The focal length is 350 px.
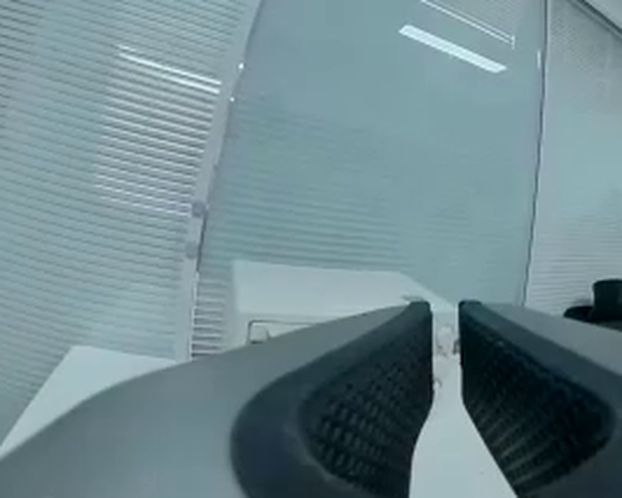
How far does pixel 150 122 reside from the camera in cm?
82.2

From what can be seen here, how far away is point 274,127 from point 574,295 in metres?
1.33

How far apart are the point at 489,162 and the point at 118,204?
106.2 centimetres

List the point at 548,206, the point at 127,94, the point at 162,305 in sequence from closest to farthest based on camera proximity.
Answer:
the point at 127,94 → the point at 162,305 → the point at 548,206

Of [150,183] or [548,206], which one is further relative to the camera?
[548,206]

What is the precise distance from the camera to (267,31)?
823 millimetres

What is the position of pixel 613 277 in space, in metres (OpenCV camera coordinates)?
(1.379, 0.238, 1.314)

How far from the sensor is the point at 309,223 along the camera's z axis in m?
0.94

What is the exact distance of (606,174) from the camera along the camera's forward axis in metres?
1.20

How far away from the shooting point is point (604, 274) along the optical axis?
128.7 cm

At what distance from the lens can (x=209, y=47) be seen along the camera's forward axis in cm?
80.8

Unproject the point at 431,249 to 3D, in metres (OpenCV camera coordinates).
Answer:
(0.352, 0.011, 1.036)

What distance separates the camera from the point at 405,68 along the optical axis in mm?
914

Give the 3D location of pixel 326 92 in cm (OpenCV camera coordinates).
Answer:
(2.4, -40.7, 88.5)

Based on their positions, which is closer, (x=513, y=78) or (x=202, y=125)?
(x=202, y=125)

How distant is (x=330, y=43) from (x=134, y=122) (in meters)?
0.54

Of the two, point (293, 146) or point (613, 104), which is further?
point (613, 104)

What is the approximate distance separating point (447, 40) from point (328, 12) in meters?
0.40

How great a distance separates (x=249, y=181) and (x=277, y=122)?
16.1cm

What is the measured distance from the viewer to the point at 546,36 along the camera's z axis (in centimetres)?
99.7

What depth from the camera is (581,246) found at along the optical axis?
3.975 feet

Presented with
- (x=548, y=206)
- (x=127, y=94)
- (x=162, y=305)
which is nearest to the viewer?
(x=127, y=94)

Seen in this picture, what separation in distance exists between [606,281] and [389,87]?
120.8 centimetres
